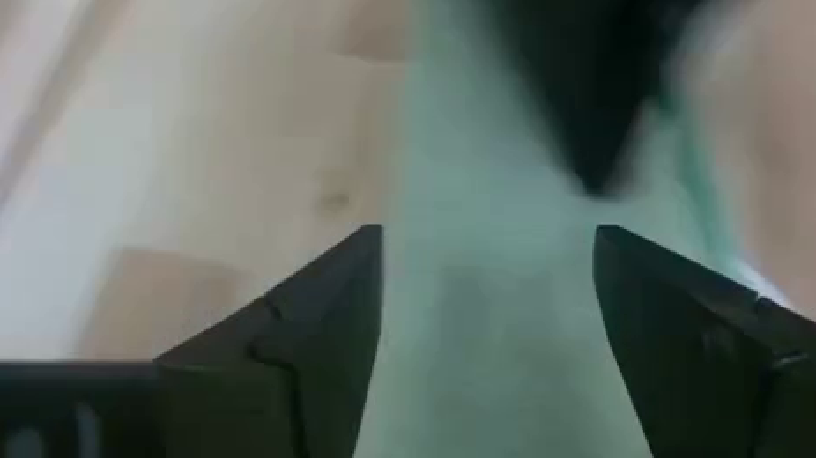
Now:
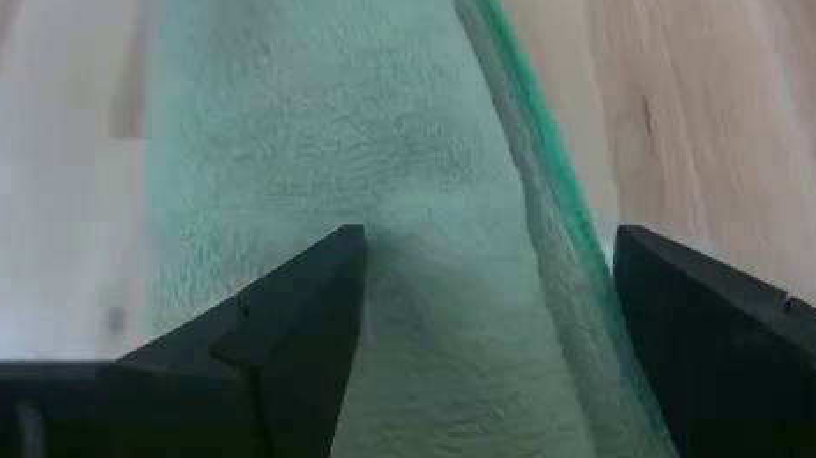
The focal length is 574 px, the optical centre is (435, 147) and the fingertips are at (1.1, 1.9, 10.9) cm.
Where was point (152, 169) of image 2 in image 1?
[384, 91]
